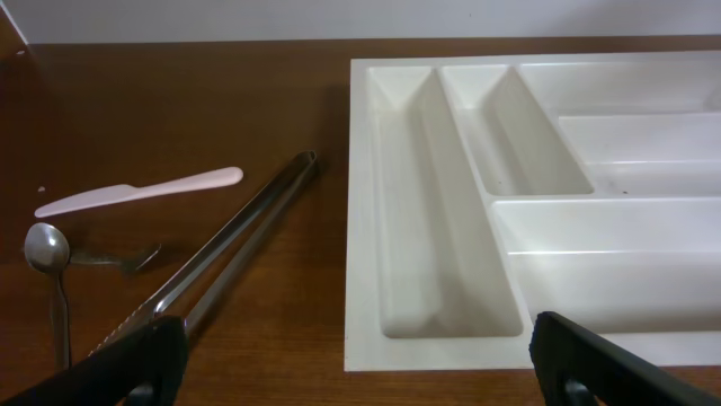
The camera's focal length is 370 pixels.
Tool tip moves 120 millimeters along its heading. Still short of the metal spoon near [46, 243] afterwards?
Yes
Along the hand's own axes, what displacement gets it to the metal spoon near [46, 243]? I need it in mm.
Left: 232 millimeters, then down: 71 millimeters, then forward: 155 millimeters
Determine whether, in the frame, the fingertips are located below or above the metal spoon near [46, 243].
Below
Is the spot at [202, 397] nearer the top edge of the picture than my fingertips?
No
